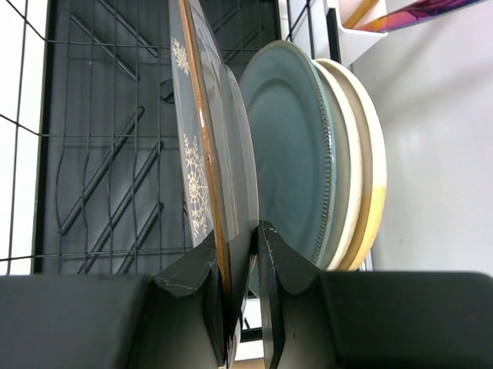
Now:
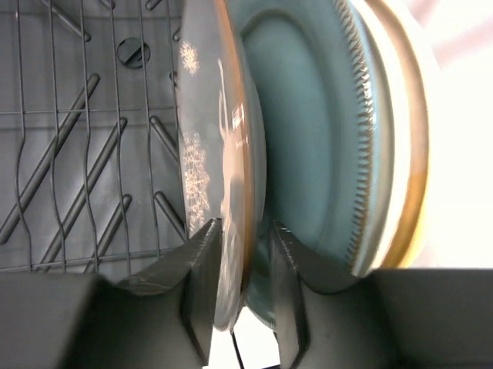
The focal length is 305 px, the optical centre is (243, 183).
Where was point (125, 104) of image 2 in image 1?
[162, 131]
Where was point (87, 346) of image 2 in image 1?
on the gripper
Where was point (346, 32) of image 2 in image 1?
[320, 109]
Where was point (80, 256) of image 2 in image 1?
[121, 249]
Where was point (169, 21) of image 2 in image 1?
hidden
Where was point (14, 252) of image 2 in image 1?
[71, 242]
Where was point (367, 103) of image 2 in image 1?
[329, 151]
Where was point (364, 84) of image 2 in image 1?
[328, 140]
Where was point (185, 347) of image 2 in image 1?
on the gripper
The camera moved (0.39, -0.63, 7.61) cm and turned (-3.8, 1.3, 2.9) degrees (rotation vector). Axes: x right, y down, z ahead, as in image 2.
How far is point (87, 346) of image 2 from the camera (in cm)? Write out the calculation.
In image 1: it moves with the camera, so can't triangulate
Depth ≈ 3.5 cm
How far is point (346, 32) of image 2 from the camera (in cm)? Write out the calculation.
In image 1: (320, 109)
Lens distortion: small
Without the rotation = (320, 109) rotated by (3.8, -1.3, -2.9) degrees = (310, 84)
Shift in y = 84 - 32 = 52 px
Pixels from centre = 84 - 183 = -99 px
Depth = (focal length * move down - pixels from centre * move ahead) / shift = (305 * (-0.63) - (-99) * 7.61) / 52 = (-192.15 - (-753.39)) / 52 = 561.24 / 52 = 10.8 cm
